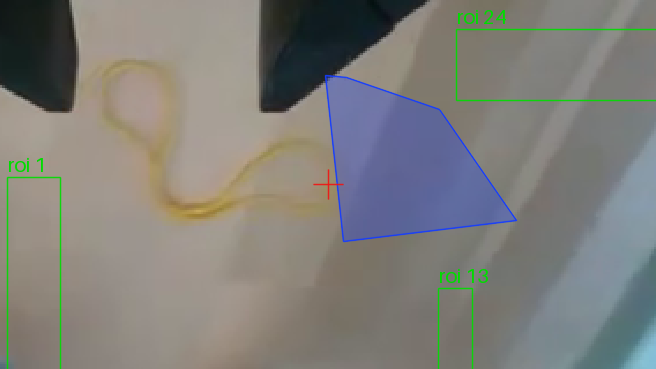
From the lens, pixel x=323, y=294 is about 14.2 inches away.
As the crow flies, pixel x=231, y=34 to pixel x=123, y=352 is 6.7 inches.
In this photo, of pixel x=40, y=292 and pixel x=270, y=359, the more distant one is pixel x=270, y=359.
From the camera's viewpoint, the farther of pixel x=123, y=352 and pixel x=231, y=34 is pixel x=123, y=352.
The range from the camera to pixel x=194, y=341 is 13.8 inches.
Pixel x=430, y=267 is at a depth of 14.7 inches.
